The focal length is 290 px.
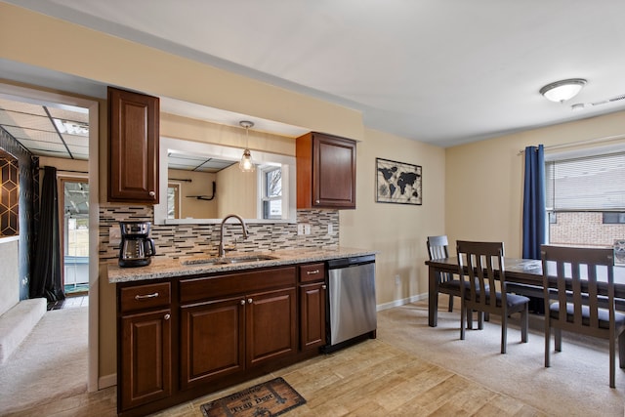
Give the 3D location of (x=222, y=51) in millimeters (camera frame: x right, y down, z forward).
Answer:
(-645, -1122, 2066)

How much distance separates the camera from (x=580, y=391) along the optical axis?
2.08 m

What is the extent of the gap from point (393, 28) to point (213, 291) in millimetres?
2111

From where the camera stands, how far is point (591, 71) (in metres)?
2.37

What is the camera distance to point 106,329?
2.20 m

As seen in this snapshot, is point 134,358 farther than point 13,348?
No

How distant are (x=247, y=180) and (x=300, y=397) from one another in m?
1.96

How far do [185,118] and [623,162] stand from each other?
4.71 m

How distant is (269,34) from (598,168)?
4.09m

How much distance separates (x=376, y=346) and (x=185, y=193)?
2.32 m

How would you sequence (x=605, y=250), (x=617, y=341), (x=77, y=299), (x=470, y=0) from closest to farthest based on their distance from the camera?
(x=470, y=0) < (x=605, y=250) < (x=617, y=341) < (x=77, y=299)

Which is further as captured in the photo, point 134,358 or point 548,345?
point 548,345

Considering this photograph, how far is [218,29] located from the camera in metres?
1.83

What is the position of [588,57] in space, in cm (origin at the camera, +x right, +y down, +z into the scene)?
(205, -112, 215)

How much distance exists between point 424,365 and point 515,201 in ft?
9.19

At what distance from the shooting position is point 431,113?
3.33m

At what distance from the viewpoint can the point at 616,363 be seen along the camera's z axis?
2490mm

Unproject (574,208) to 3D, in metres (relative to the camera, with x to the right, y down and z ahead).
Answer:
(3.26, 0.00, 3.60)

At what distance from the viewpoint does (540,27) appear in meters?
1.82

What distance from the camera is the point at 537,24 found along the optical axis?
1.80m

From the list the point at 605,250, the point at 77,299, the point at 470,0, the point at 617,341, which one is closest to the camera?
the point at 470,0

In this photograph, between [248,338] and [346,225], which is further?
[346,225]

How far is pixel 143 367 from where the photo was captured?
1.80 m
